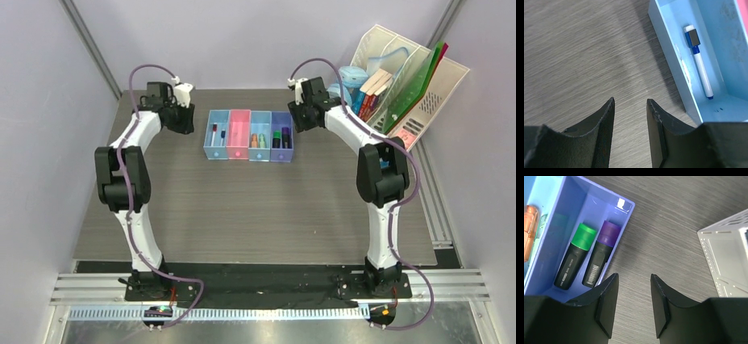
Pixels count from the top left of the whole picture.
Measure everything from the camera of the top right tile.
Range to the blue-capped marker located at column 699, row 62?
=> 21.8 centimeters
How far is the spot at pixel column 694, row 45 from me, looking through this camera?
=> 20.9 centimeters
How far off is the spot at pixel column 694, row 45 from the blue-capped marker located at column 699, row 62?
=> 2.5 centimeters
For this image, determine the depth of the spot at pixel column 617, row 125.
=> 23.5 centimeters
What is the Euclidean distance between the spot at pixel column 647, row 0 and the spot at pixel column 661, row 32?
=> 7.0 centimeters
